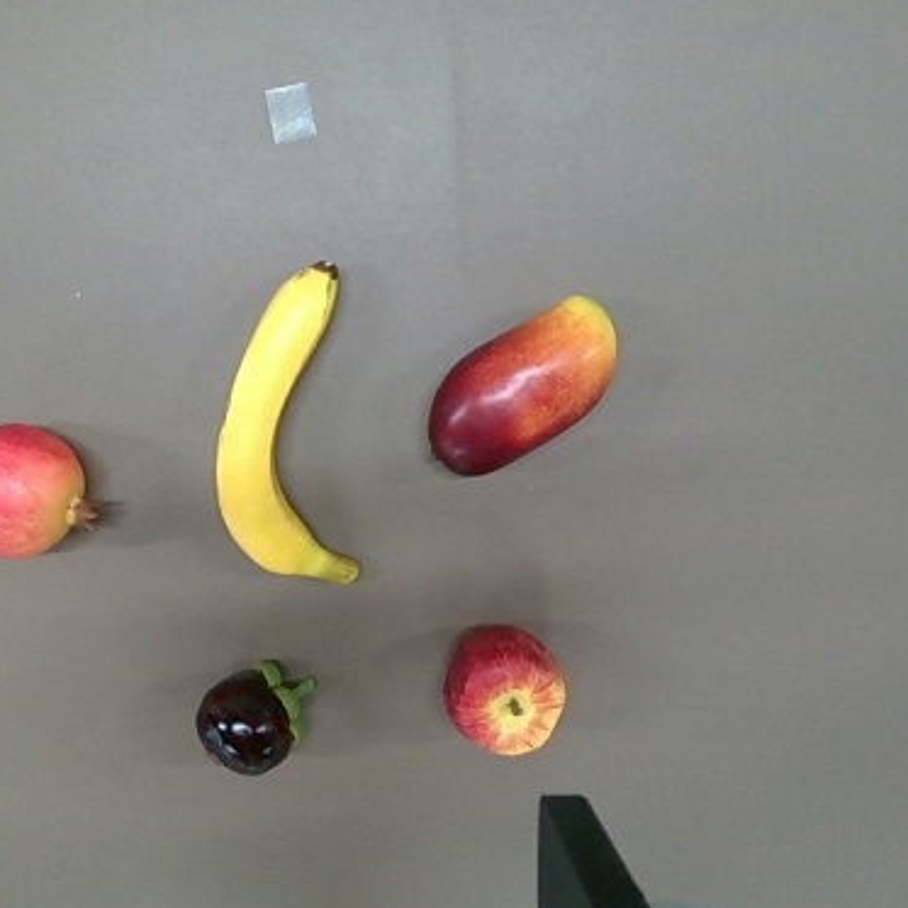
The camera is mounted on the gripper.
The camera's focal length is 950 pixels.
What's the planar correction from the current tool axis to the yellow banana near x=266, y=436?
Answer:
To line the gripper up with the yellow banana near x=266, y=436 in its own frame, it should move 2.4 cm left and 4.6 cm up.
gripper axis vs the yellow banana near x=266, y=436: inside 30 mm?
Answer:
no
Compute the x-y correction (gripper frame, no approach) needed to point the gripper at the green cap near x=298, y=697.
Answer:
To line the gripper up with the green cap near x=298, y=697 in its own frame, it should move 0.8 cm left and 11.7 cm down.
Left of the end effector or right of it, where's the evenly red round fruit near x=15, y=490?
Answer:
For the evenly red round fruit near x=15, y=490, it's left.
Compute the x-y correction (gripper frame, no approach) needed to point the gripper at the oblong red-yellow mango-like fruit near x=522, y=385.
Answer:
The alignment correction needed for the oblong red-yellow mango-like fruit near x=522, y=385 in the gripper's frame is 11.3 cm right and 7.5 cm up.
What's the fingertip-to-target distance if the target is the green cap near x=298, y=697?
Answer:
Around 42.6 cm, I'd say.
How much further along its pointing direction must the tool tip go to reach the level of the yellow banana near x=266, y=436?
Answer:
37.7 cm more.
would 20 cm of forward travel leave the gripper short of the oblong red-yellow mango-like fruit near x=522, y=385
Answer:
yes
